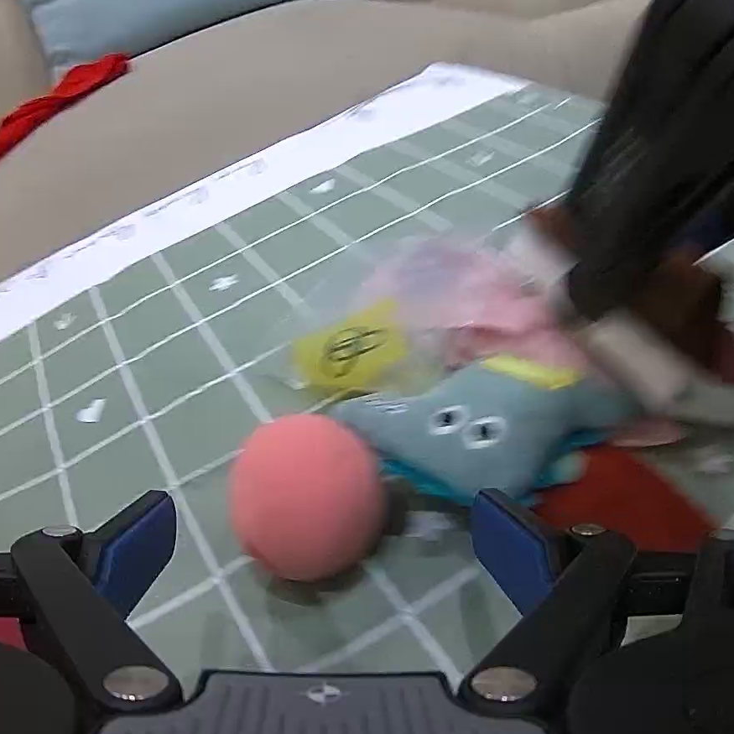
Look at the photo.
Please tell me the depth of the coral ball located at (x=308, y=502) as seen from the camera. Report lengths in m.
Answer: It's roughly 0.176 metres from the lens.
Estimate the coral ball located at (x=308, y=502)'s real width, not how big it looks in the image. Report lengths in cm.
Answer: It measures about 4.6 centimetres.
